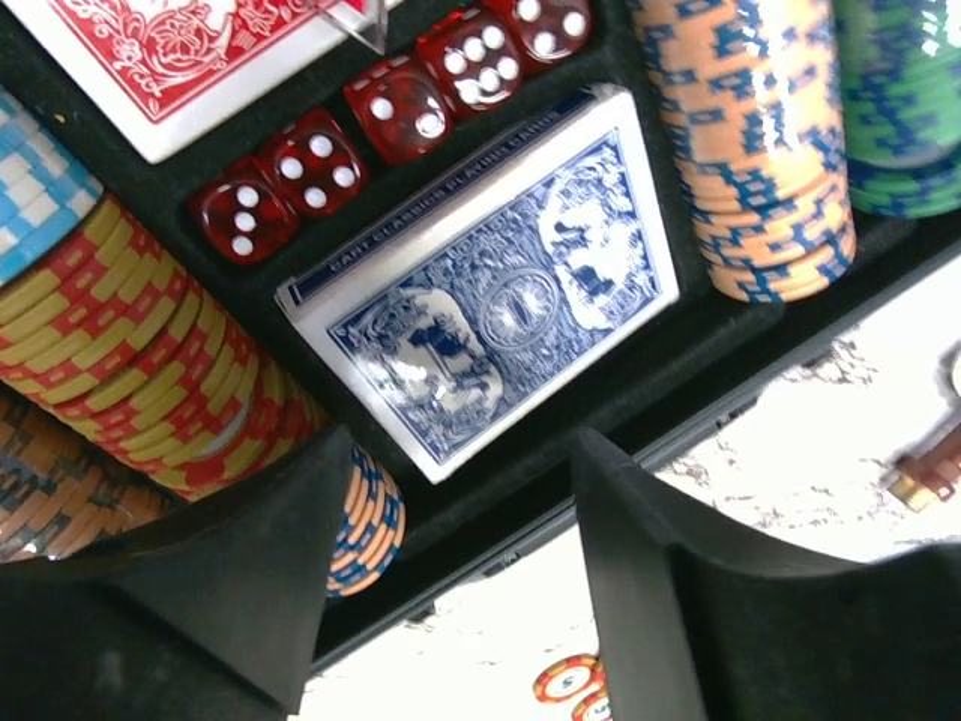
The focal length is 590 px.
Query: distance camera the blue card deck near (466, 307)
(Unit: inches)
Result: 5.5 inches
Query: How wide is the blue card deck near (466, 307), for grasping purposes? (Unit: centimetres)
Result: 8.9 centimetres
